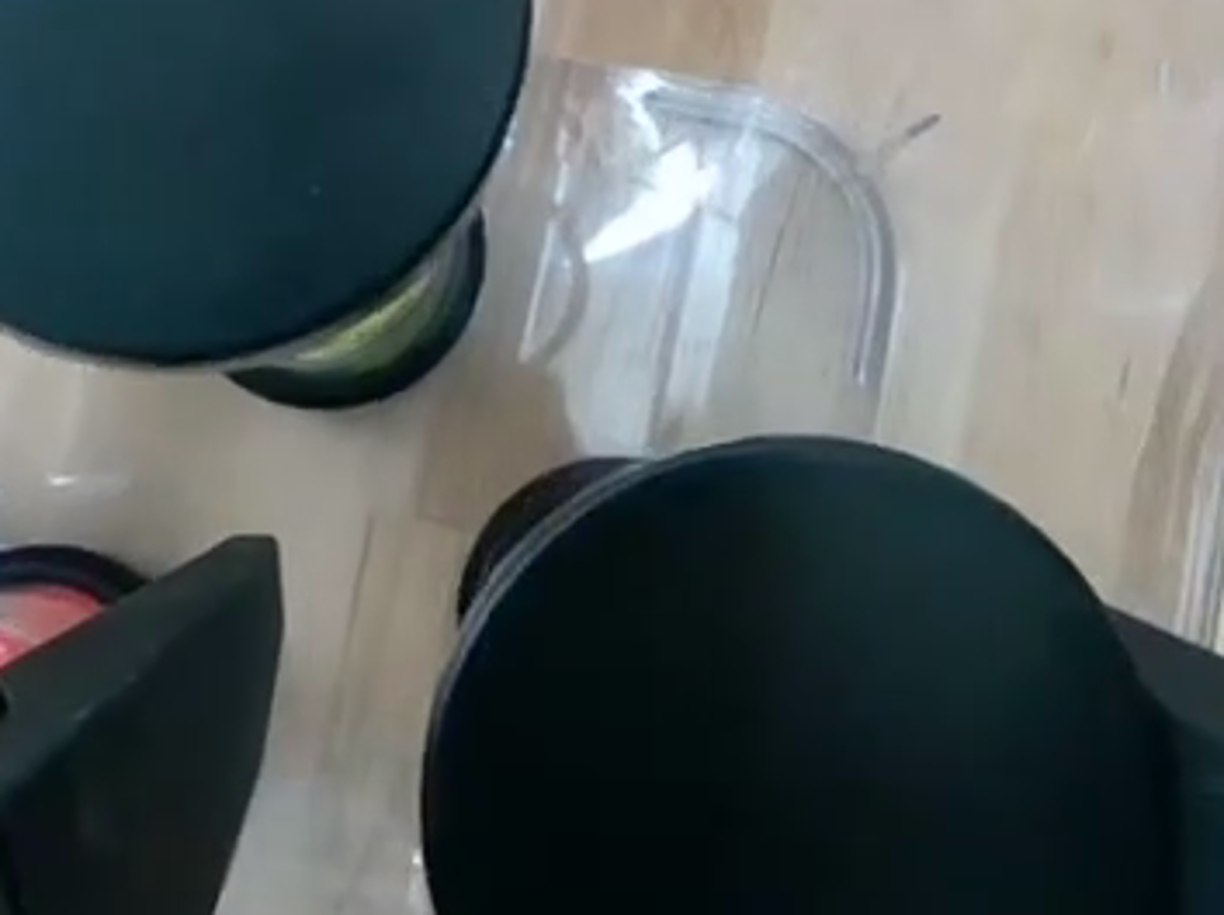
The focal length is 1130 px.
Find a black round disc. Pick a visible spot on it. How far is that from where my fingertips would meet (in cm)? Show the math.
Where the fingertips would meet: at (600, 611), depth ≈ 11.0 cm
Black round disc: at (802, 816), depth ≈ 6.8 cm
Ahead = object depth - fingertip depth = 6.8 - 11.0 = -4.2 cm
Right of the fingertips ≈ 0.8 cm
Down from the fingertips ≈ 0.5 cm
Distance = √(ahead² + right² + down²) = √((-4.2)² + 0.8² + 0.5²) = 4.3 cm
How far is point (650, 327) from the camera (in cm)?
17.3
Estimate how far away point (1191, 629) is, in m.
0.174
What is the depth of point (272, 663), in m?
0.105
